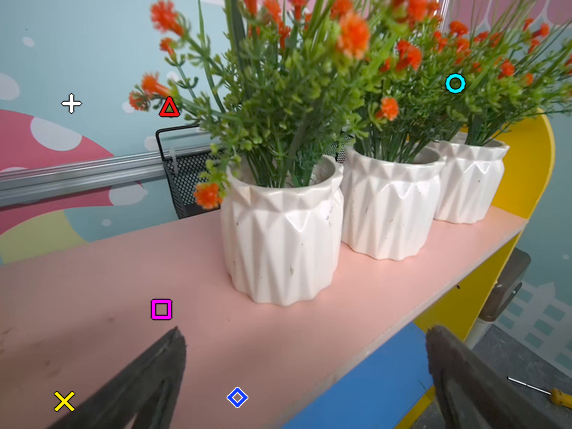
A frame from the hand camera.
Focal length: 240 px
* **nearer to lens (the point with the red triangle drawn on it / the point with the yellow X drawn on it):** The point with the red triangle drawn on it
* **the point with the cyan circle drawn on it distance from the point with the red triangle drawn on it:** 7.1 inches
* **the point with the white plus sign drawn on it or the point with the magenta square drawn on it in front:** The point with the magenta square drawn on it
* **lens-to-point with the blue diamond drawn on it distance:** 4.9 inches
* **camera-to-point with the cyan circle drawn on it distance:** 6.1 inches
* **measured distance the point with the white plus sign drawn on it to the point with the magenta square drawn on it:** 12.5 inches
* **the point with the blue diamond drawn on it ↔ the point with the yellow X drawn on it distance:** 3.2 inches
